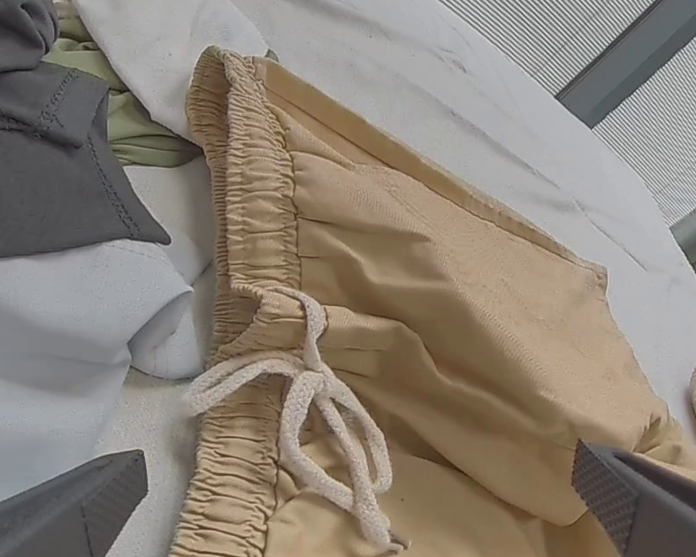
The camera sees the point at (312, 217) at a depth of 19 cm.
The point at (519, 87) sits 89 cm from the camera.
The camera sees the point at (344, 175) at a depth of 20 cm.
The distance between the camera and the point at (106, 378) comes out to 14 cm.
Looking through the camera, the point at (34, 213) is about 13 cm away.
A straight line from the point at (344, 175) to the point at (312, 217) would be 3 cm long.
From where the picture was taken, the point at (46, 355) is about 12 cm away.
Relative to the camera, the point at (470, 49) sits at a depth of 81 cm.
